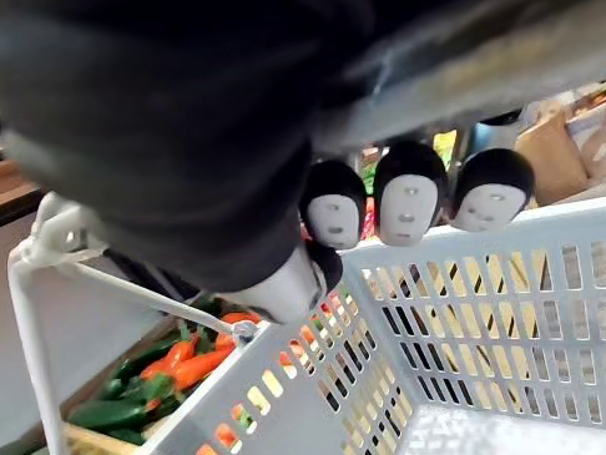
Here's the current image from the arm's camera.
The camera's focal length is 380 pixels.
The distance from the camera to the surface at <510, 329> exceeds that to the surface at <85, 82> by 22.7 cm.
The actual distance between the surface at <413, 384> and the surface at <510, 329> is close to 12.2 cm.
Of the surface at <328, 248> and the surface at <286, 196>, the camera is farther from the surface at <328, 248>.
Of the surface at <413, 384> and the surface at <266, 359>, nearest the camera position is the surface at <266, 359>.
